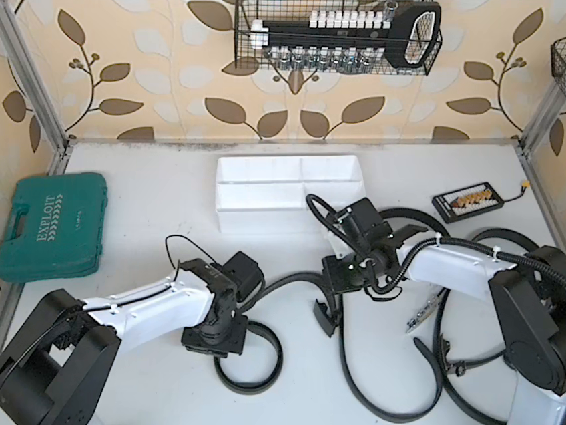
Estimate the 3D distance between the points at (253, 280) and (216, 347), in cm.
13.3
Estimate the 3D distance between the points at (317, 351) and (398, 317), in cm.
17.2
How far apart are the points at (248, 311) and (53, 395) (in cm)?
49.5
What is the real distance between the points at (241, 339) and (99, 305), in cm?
34.3
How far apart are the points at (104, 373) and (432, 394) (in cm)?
61.0
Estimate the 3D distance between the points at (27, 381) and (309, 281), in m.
0.606
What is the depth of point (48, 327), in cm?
47.5
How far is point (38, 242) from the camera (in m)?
0.989
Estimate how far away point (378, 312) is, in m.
0.939
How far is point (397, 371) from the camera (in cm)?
87.6
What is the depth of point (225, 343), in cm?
79.3
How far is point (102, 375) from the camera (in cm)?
46.4
